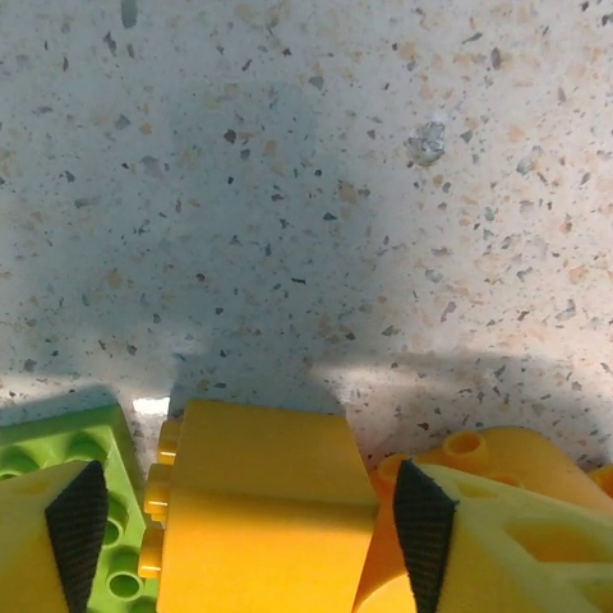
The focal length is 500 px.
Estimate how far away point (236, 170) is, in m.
0.102
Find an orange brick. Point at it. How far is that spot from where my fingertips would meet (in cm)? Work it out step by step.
Where the fingertips would meet: pixel (250, 488), depth ≈ 9.3 cm
Orange brick: pixel (263, 511), depth ≈ 8.8 cm
Forward = object depth - fingertip depth = 8.8 - 9.3 = -0.5 cm
Right of the fingertips ≈ 0.2 cm
Down from the fingertips ≈ 0.2 cm
Distance = √(forward² + right² + down²) = √((-0.5)² + 0.2² + 0.2²) = 0.6 cm
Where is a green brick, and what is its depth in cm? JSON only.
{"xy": [72, 447], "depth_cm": 11.0}
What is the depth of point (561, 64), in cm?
9.7
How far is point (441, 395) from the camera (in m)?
0.118
